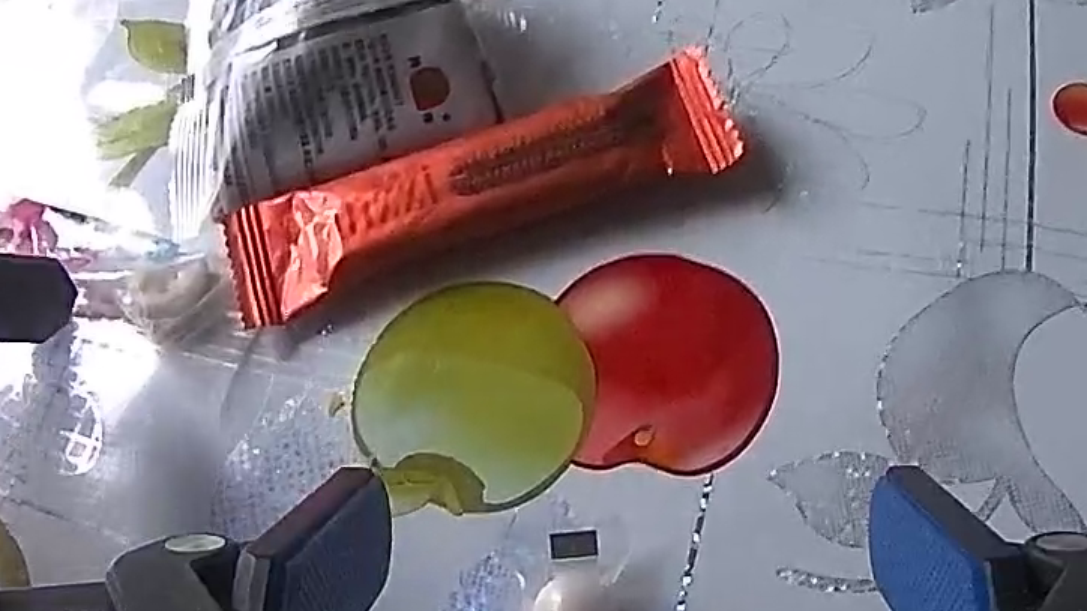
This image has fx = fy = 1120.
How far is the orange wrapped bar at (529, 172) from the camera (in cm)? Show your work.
Real size ≈ 12.2 cm
Edges: (232, 280), (725, 102)
Apparent size = √((725 - 232)² + (280 - 102)²) = 524 px
Distance from the camera = focal length · real size / apparent size = 1120 · 12.2 / 524 = 26.1 cm
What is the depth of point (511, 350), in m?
0.24
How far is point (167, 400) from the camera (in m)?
0.24
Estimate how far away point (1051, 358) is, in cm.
23.0
